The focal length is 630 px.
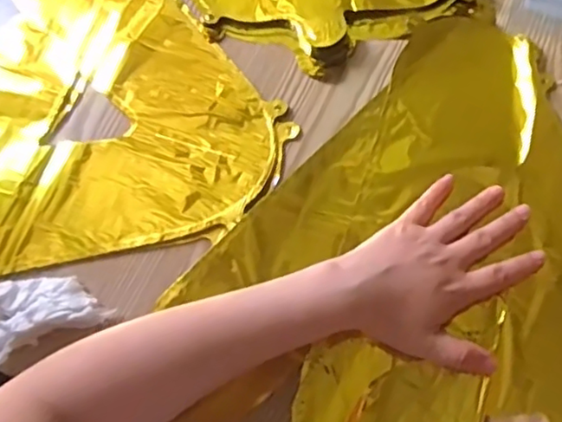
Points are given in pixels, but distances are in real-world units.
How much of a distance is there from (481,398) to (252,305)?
17.2 cm

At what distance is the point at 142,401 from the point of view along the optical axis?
393 mm

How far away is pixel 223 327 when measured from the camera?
397 mm

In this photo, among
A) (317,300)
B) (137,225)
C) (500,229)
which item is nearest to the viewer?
(317,300)

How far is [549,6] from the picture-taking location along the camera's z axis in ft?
1.770

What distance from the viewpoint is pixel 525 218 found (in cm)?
45.8

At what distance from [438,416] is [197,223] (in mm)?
228

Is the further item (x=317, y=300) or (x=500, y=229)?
(x=500, y=229)

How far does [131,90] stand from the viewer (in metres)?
0.559

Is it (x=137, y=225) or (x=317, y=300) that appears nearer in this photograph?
(x=317, y=300)

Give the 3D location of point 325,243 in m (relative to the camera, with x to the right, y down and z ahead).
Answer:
(0.035, 0.025, 0.479)

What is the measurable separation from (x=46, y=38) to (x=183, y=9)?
0.407 feet

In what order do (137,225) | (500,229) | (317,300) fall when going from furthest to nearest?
1. (137,225)
2. (500,229)
3. (317,300)

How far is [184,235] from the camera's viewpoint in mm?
502

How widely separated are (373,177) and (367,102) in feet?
0.233

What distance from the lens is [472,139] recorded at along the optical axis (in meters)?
0.495

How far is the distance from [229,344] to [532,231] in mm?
244

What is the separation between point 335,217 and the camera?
486mm

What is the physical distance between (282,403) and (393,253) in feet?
0.424

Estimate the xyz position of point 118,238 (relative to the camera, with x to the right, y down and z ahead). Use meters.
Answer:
(-0.125, 0.021, 0.513)

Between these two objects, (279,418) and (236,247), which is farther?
(236,247)

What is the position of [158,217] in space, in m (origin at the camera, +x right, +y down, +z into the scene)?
(-0.093, 0.004, 0.508)

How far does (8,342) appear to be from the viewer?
0.480 metres
